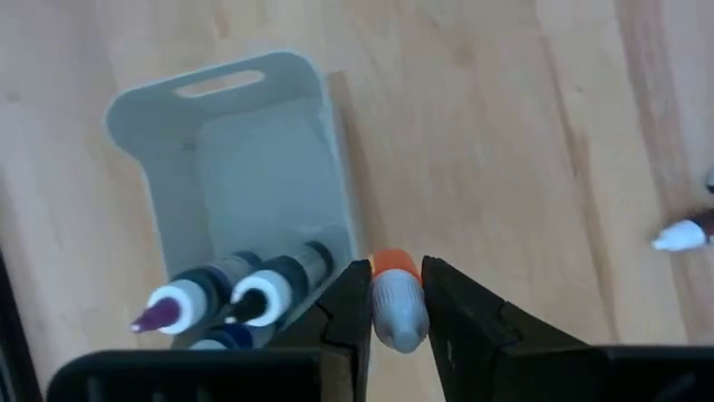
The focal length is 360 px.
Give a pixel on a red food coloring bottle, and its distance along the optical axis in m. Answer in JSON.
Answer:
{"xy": [396, 300], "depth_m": 0.087}

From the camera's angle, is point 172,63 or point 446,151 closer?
point 446,151

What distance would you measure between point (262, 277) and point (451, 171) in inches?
5.89

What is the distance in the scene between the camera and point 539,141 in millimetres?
249

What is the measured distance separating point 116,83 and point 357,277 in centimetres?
30.8

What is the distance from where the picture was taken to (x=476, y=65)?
251 millimetres

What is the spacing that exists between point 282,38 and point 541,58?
185 millimetres

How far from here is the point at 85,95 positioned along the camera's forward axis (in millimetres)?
298

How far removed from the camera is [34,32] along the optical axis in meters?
0.301

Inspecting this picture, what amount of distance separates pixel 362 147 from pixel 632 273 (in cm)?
20.7

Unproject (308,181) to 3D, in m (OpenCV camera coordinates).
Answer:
(-0.039, -0.018, 0.275)

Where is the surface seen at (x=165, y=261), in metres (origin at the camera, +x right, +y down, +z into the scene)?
(-0.130, 0.037, 0.240)

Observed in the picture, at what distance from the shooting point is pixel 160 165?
25.5 centimetres

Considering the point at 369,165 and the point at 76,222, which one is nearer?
the point at 369,165

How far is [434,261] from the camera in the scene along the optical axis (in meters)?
0.102

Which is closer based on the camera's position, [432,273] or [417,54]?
[432,273]

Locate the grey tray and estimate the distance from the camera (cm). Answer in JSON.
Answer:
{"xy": [224, 146], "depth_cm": 28.3}

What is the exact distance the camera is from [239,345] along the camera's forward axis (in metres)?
0.206

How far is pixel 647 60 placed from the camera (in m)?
0.235
